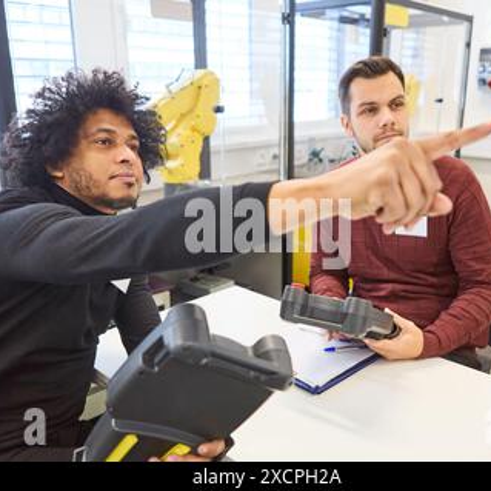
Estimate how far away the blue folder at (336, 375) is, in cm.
113.1
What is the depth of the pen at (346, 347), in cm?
127.2
